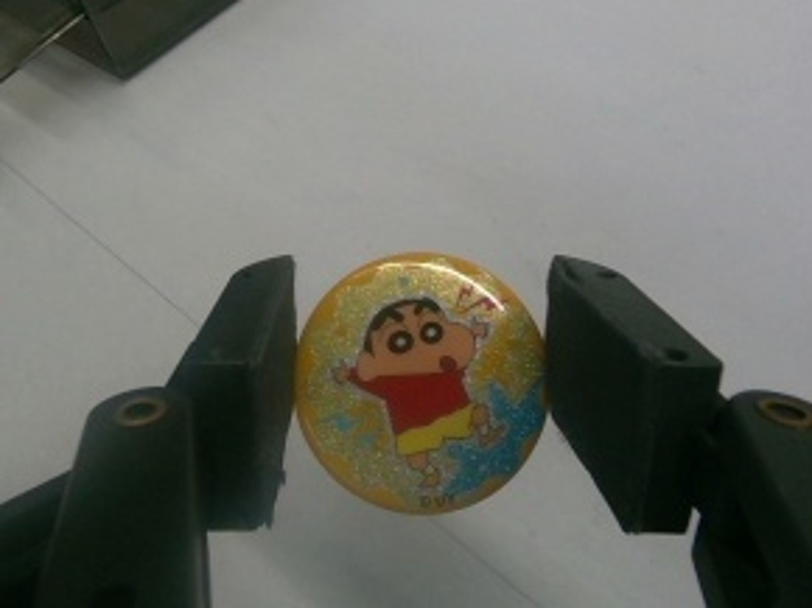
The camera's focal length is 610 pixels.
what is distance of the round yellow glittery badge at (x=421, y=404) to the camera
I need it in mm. 88
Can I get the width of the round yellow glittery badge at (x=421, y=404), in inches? 1.4
